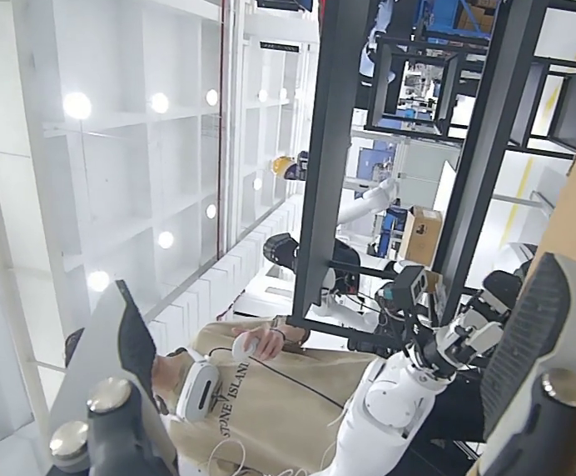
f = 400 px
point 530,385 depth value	6.7 cm.
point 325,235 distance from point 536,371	89.0 cm.
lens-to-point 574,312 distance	6.9 cm.
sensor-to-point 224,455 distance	95.0 cm.
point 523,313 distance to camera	8.4 cm.
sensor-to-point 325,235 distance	95.7 cm.
